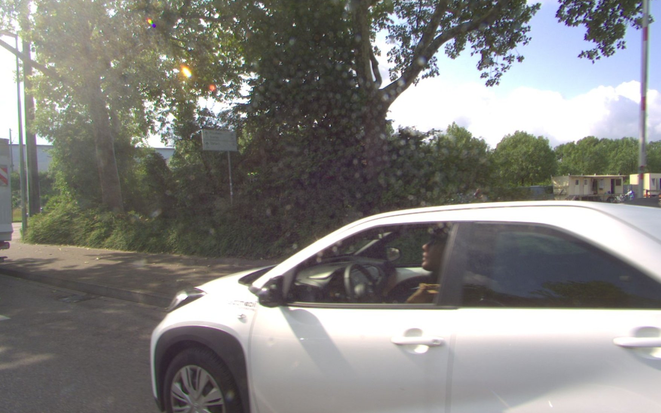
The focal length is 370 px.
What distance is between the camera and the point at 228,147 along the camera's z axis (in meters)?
10.0

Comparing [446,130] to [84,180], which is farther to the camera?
[446,130]

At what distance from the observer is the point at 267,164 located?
9779 millimetres

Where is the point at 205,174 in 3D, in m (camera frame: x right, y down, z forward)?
(-3.72, -0.94, 11.03)

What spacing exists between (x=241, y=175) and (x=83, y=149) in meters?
8.75

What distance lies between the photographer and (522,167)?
46296 millimetres

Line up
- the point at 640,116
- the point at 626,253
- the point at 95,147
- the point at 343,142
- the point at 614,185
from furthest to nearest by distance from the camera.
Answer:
the point at 614,185 → the point at 95,147 → the point at 343,142 → the point at 640,116 → the point at 626,253

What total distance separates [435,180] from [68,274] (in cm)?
827

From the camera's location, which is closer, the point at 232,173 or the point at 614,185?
the point at 232,173

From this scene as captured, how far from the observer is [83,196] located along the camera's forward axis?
15399 millimetres

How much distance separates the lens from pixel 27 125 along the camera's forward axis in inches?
742

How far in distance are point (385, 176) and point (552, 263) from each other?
20.1 ft

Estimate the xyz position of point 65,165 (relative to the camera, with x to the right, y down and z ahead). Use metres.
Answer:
(-12.28, -1.83, 17.01)

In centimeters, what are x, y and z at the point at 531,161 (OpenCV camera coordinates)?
(2497, -537, 4640)

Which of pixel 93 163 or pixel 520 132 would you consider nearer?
pixel 93 163

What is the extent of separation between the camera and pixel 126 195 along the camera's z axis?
16977mm

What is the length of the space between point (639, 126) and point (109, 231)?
48.2 ft

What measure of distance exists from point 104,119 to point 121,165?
178 inches

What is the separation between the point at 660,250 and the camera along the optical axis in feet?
4.66

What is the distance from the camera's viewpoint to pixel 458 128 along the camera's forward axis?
44.3 meters

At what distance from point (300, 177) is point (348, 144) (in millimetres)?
1388

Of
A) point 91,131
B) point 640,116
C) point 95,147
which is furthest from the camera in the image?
point 91,131

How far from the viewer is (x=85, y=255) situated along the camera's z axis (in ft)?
35.2
